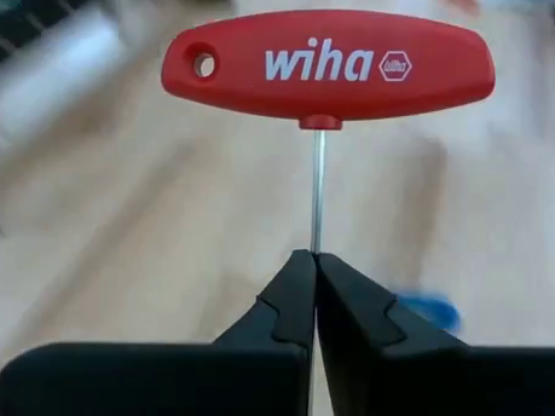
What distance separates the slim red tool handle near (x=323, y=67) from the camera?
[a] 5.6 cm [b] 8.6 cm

b

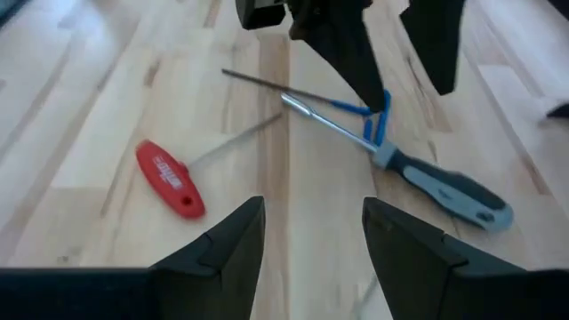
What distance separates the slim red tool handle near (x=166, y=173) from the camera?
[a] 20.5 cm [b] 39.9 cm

a

